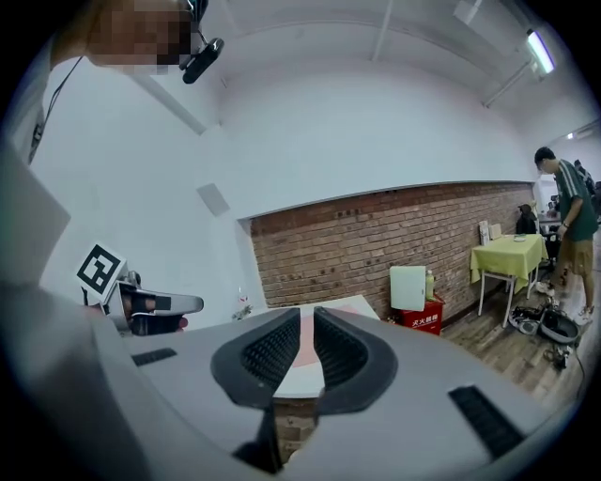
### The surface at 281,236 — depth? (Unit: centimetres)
~111.9 centimeters

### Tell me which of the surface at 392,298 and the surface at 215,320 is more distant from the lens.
the surface at 392,298

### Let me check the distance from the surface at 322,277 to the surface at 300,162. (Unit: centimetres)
~89.2 centimeters

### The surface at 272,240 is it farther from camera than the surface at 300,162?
yes

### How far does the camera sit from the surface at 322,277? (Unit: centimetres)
~109.2 centimeters

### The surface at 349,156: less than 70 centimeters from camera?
no

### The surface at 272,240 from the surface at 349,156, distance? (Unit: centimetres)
~87.6 centimeters

